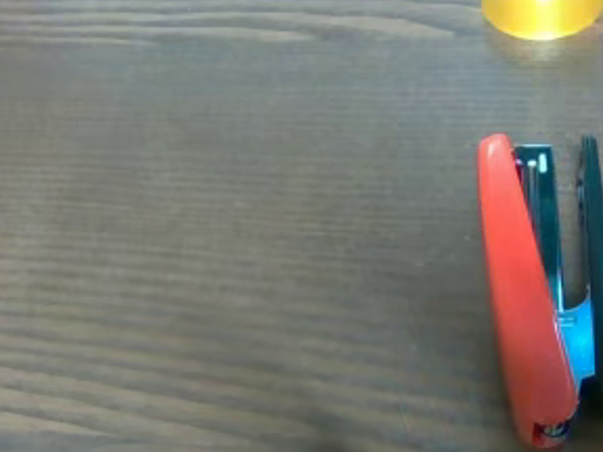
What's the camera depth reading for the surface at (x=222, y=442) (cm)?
20.5 cm
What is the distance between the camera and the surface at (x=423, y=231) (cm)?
23.1 cm
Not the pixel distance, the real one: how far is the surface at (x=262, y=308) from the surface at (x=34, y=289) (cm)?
8.7 cm
